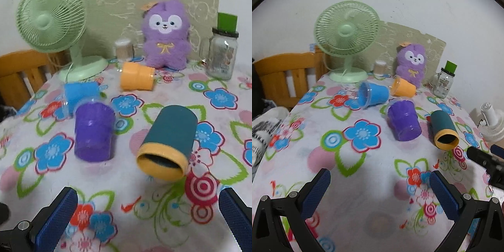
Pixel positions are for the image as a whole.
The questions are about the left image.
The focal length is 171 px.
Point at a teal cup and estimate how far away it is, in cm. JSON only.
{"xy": [167, 142], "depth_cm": 20.3}
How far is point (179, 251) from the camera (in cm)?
16.6
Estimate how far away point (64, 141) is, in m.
0.294
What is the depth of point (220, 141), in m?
0.276
